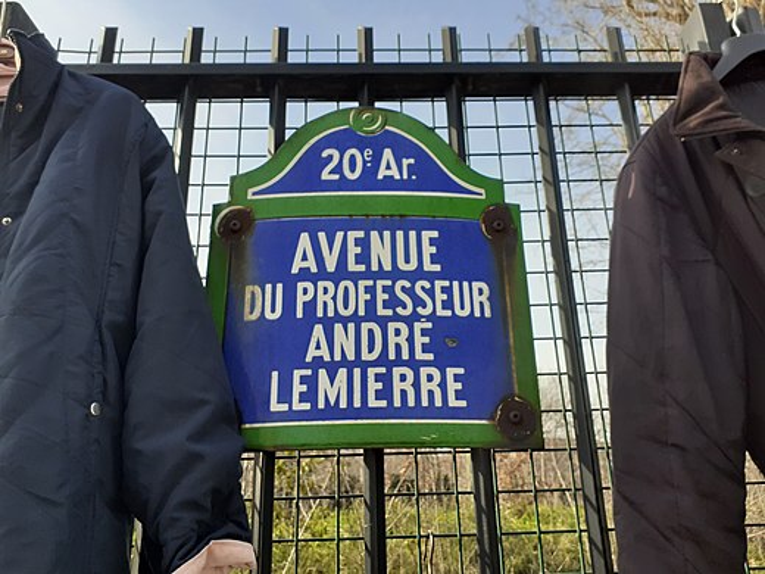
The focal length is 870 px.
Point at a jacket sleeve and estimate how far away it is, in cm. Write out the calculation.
Pixel: (673, 378)
Edge pixels: (652, 140), (684, 570)
Apparent span = √((684 − 652)² + (570 − 140)²) = 431 px
True span ≈ 51.9 cm
Depth = focal length × true span / apparent span = 870 × 51.9 / 431 = 104.8 cm
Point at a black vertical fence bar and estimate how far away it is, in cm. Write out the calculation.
Pixel: (187, 112)
Edge pixels: (184, 202), (194, 28)
Apparent span = √((194 − 184)² + (202 − 28)²) = 174 px
True span ≈ 27.9 cm
Depth = focal length × true span / apparent span = 870 × 27.9 / 174 = 139.5 cm
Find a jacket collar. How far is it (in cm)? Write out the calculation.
Pixel: (705, 102)
Edge pixels: (686, 58), (720, 134)
Apparent span = √((720 − 686)² + (134 − 58)²) = 83 px
True span ≈ 11.0 cm
Depth = focal length × true span / apparent span = 870 × 11.0 / 83 = 115.3 cm
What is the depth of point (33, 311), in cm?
101.8
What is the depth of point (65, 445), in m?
0.969
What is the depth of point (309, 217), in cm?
130.5
